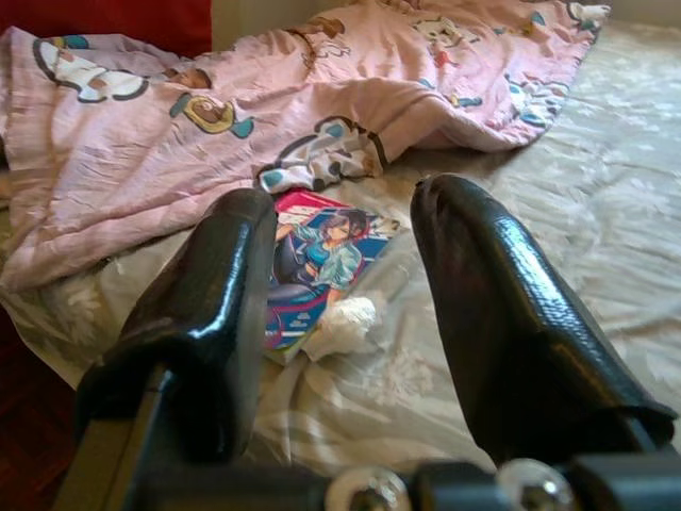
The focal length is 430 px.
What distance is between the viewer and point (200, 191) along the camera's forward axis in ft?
1.710

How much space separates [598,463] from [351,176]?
0.540m

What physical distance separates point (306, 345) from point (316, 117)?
37.8 cm

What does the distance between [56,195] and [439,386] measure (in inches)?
18.82

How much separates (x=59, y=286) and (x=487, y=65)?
2.856 ft

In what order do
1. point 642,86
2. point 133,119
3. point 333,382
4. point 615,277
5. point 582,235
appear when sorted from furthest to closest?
1. point 642,86
2. point 133,119
3. point 582,235
4. point 615,277
5. point 333,382

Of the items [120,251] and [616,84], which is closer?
[120,251]

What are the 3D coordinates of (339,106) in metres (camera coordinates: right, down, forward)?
(0.002, -0.216, 0.628)

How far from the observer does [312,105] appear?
0.636m

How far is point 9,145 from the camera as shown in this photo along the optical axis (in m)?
0.519

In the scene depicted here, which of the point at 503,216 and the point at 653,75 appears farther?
the point at 653,75

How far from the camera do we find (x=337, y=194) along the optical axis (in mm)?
553

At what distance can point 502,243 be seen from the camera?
66 millimetres

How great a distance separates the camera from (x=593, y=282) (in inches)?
18.17

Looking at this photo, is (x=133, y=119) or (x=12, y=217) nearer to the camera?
(x=12, y=217)

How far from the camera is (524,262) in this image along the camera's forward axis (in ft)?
0.209

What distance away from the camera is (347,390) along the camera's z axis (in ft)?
1.197

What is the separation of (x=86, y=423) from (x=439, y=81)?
2.792ft

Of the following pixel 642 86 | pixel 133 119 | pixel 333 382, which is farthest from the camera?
pixel 642 86

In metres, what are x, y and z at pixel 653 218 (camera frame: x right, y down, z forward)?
(0.410, -0.045, 0.546)

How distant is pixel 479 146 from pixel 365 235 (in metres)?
0.255

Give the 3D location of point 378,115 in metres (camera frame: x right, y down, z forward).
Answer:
(0.056, -0.194, 0.597)

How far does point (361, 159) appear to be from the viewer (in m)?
0.585
